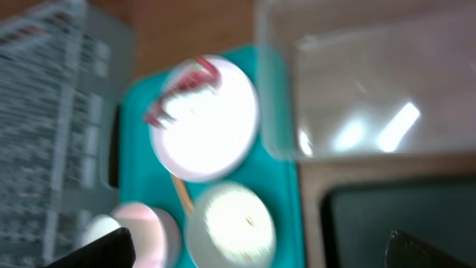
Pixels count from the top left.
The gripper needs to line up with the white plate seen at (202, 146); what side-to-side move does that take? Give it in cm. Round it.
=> left by 9 centimetres
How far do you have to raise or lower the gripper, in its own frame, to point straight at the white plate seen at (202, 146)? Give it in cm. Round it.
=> down by 10 centimetres
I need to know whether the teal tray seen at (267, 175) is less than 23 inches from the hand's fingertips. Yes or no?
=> yes
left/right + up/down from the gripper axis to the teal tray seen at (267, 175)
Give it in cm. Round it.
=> right by 1 centimetre and down by 11 centimetres
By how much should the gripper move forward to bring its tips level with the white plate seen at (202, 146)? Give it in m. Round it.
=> 0.29 metres
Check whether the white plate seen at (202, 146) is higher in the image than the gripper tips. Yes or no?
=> yes
